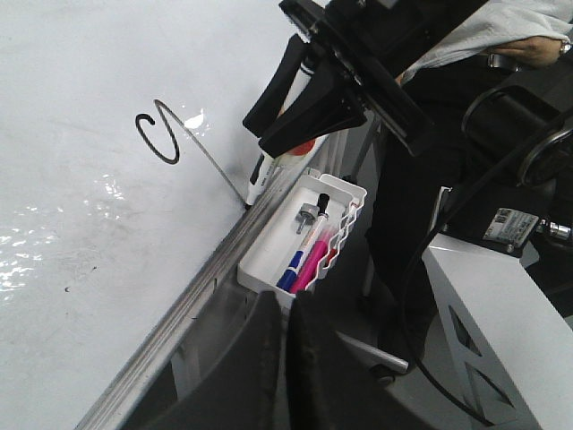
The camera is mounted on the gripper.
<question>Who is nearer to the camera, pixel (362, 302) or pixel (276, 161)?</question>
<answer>pixel (276, 161)</answer>
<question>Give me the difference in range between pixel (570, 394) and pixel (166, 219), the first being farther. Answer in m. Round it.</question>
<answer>approximately 0.14 meters</answer>
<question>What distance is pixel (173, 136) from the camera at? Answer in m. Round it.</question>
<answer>approximately 0.32 meters</answer>
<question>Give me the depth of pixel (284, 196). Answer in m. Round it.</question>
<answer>approximately 0.39 meters</answer>
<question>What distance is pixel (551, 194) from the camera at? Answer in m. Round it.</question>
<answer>approximately 0.44 meters</answer>
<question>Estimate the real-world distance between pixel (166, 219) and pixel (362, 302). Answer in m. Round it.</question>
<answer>approximately 1.10 meters</answer>
